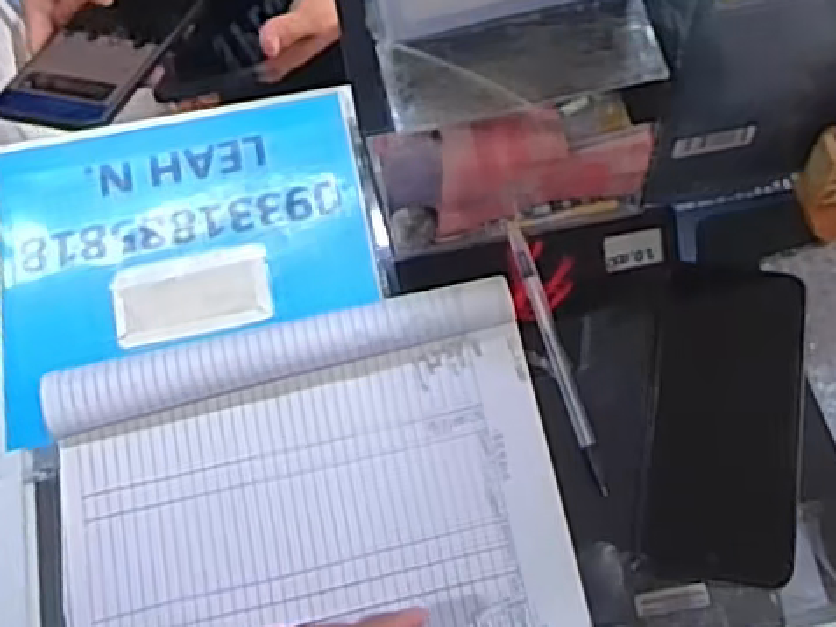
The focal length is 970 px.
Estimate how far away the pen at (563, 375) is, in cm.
53.4
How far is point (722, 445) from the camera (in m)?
0.507
